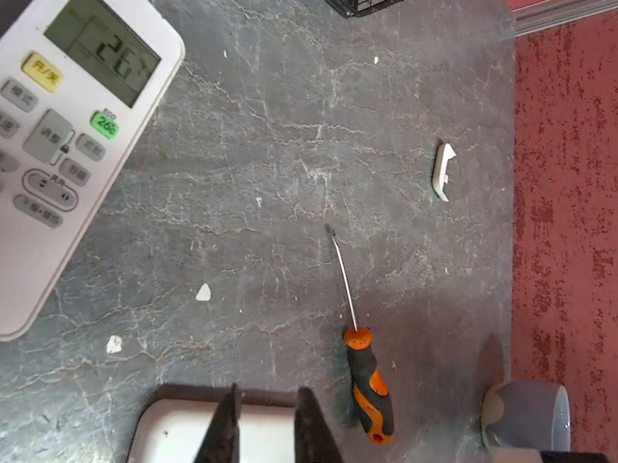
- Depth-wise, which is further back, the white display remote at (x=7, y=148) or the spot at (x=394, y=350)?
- The spot at (x=394, y=350).
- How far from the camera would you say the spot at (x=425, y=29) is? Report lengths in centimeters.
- 40.7 centimeters.
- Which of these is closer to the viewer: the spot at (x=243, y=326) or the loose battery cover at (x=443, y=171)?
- The spot at (x=243, y=326).
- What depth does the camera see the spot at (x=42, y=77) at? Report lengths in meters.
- 0.119 meters.
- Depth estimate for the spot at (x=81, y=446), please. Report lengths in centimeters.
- 15.3 centimeters.
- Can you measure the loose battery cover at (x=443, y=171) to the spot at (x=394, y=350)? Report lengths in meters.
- 0.188 meters.
